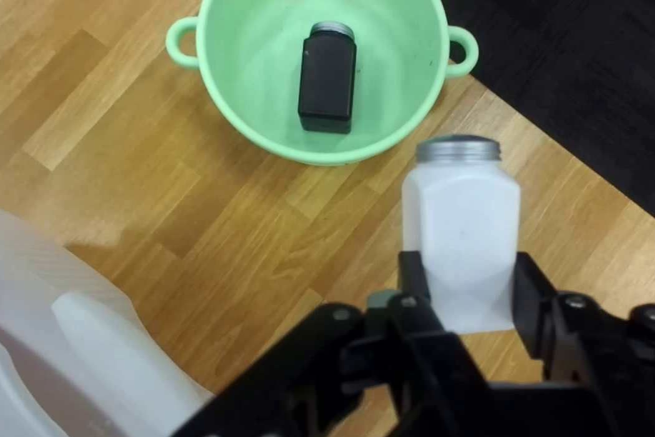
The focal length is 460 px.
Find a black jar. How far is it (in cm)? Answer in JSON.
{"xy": [327, 78], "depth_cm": 29.9}
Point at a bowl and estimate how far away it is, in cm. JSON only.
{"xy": [390, 93], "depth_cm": 34.1}
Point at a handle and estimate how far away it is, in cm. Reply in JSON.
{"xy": [173, 43], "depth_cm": 28.8}
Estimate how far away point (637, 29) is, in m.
1.233
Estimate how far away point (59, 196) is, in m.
0.318
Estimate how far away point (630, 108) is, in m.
1.210
